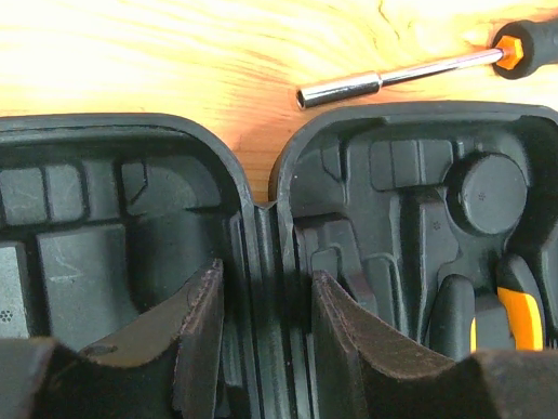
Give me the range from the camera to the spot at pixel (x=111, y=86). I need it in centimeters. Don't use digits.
Fifteen centimetres.

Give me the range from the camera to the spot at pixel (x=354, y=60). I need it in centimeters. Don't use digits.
Eighteen centimetres.

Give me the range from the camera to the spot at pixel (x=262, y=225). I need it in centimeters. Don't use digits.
Fourteen centimetres.

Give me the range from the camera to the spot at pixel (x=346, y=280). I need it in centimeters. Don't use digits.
Sixteen centimetres.

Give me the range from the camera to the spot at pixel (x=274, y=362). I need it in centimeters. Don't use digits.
Fourteen centimetres.

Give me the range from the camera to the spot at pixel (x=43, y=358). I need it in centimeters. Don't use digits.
Three centimetres.

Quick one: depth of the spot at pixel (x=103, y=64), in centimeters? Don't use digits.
Fifteen centimetres.

